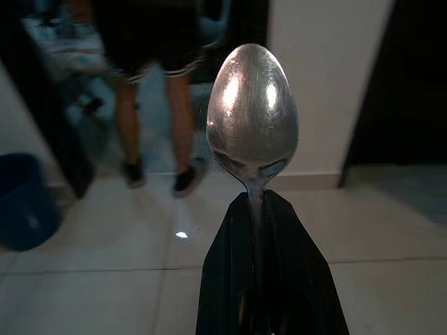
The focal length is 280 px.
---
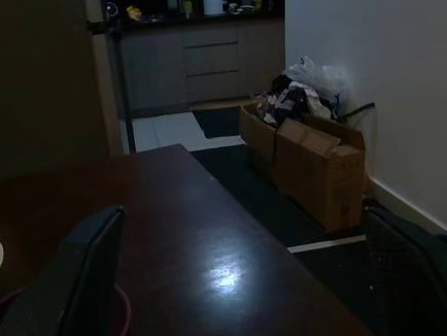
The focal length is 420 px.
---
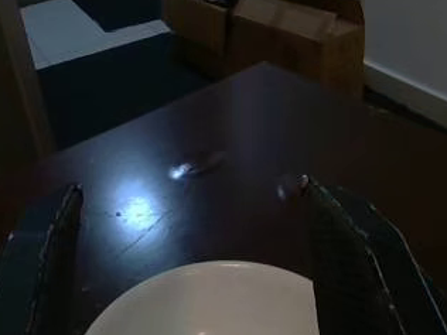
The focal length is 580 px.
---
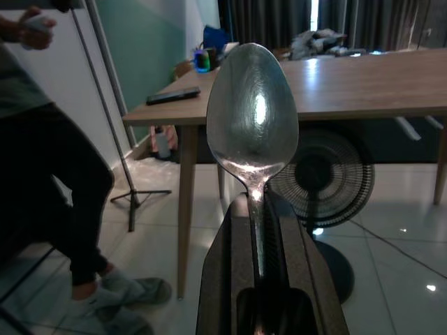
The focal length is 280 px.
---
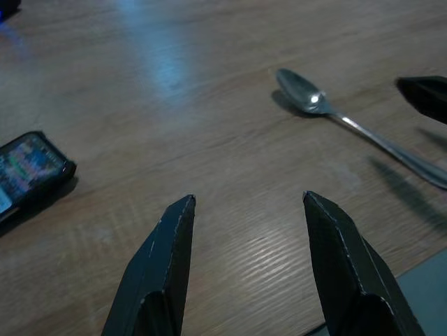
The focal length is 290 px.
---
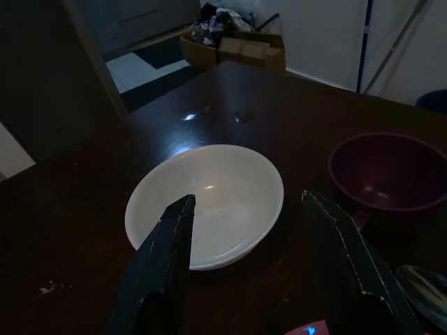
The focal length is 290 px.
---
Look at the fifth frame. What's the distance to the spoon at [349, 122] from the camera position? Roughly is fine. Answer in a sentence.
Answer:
The distance between the camera and the spoon at [349, 122] comes out to 28 centimeters.
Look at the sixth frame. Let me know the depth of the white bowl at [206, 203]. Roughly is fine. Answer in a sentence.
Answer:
From the lens, the white bowl at [206, 203] is about 32 centimeters away.
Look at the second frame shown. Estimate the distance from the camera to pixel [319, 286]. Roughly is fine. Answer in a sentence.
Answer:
Pixel [319, 286] lies at roughly 35 centimeters from the camera.
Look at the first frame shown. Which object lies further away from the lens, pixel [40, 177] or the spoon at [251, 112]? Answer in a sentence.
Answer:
Seen from the camera, of pixel [40, 177] and the spoon at [251, 112] the further one is pixel [40, 177].
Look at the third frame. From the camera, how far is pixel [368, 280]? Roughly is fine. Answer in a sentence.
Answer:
Measured from the camera, pixel [368, 280] is 8 centimeters away.
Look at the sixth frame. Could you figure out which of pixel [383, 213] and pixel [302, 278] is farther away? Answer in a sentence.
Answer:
Between pixel [302, 278] and pixel [383, 213], the one that lies farther from the camera is pixel [302, 278].
